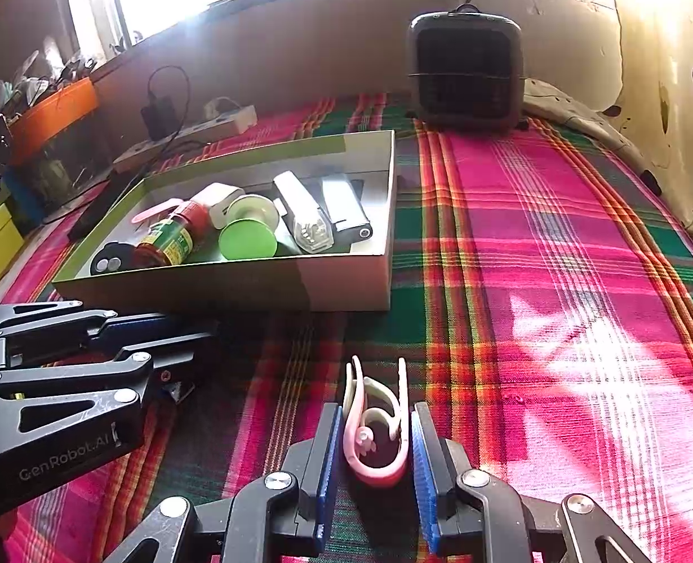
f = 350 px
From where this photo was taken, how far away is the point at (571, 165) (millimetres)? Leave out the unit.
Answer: 257
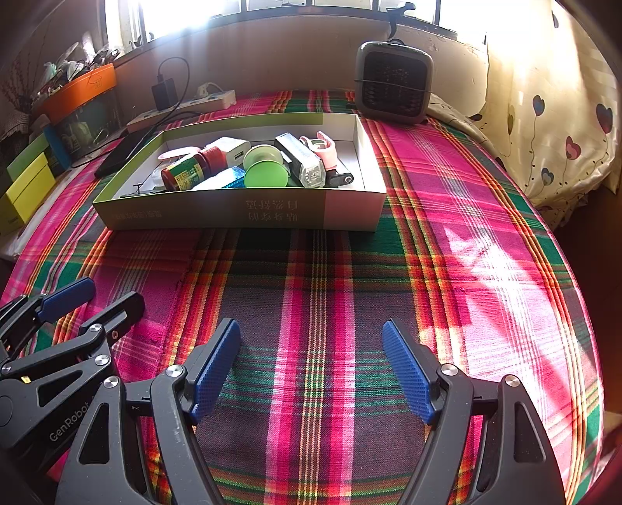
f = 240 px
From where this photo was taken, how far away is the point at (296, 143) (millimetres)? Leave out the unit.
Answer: 189
